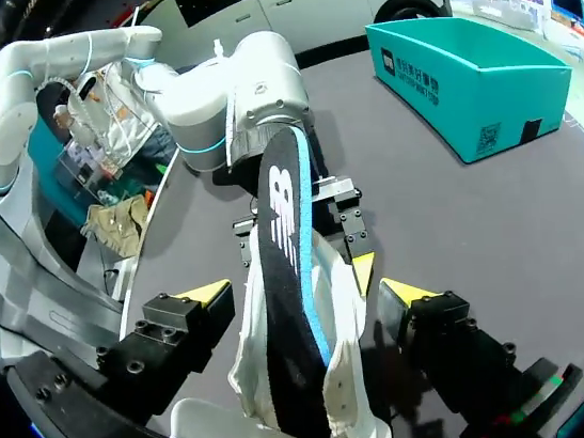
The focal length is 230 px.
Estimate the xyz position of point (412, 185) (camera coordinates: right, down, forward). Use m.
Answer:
(0.153, -0.041, 0.257)

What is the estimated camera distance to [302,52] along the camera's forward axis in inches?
74.59

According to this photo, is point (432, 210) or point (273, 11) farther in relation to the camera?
point (273, 11)

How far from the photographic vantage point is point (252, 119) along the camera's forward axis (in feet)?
0.741

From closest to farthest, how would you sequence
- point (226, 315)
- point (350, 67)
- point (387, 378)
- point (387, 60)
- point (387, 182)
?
point (226, 315), point (387, 378), point (387, 182), point (387, 60), point (350, 67)

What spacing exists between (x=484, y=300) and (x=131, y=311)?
536 mm

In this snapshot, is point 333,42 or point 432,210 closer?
point 432,210

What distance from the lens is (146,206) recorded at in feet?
4.901

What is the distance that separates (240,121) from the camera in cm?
23.3

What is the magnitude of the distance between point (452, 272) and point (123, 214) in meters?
1.983

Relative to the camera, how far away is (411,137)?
30.2 centimetres

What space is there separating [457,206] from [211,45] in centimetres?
249.2

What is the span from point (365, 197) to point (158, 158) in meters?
1.280

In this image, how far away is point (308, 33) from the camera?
1.708 m

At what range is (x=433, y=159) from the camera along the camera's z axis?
263mm

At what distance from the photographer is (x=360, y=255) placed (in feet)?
0.621

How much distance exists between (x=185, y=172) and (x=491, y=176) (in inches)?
24.94

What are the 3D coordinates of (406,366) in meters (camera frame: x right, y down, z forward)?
(0.099, 0.137, 0.153)

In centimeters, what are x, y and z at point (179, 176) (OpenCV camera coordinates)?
(-29.5, -10.5, 53.5)

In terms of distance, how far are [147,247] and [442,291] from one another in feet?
1.695

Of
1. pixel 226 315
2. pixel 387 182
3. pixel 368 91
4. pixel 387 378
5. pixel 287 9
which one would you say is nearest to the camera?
pixel 226 315

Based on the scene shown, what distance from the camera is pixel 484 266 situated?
0.543ft

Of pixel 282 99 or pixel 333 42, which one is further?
pixel 333 42
